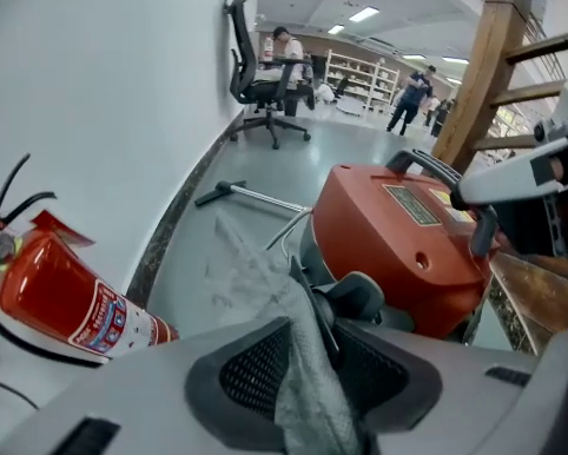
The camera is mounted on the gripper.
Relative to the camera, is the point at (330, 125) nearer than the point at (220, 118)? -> no
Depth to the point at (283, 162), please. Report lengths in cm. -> approx. 117.3 centimetres
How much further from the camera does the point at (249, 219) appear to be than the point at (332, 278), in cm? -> approx. 58.4 centimetres
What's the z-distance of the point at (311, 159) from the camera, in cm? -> approx. 124.1 centimetres
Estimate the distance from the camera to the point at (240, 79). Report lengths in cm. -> approx. 106.2 centimetres
